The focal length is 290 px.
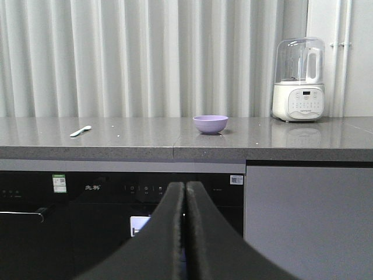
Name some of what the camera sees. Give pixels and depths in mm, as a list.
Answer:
- pleated white curtain (146, 58): 1489 mm
- white blender (298, 79): 1290 mm

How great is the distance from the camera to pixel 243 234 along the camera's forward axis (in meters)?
0.94

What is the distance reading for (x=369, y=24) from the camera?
1.33 m

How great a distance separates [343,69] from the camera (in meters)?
1.37

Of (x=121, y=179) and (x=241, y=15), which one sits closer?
(x=121, y=179)

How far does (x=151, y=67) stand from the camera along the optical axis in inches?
58.66

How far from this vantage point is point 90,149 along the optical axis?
0.92m

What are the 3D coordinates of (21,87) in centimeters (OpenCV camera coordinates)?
(-91.3, -24.3, 161.7)

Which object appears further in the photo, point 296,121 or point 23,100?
point 23,100

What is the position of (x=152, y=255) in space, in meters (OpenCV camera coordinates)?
(-0.008, 0.029, 0.067)

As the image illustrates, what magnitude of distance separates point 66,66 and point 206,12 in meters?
0.80

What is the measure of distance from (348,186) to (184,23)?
1.03m

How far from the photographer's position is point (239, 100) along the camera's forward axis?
150.0 cm

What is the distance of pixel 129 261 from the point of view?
0.06m

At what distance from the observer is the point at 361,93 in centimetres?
139.8

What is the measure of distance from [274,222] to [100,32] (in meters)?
1.21

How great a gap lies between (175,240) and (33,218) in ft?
3.53

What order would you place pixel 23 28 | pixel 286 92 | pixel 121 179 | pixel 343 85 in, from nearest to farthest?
pixel 121 179 → pixel 286 92 → pixel 343 85 → pixel 23 28
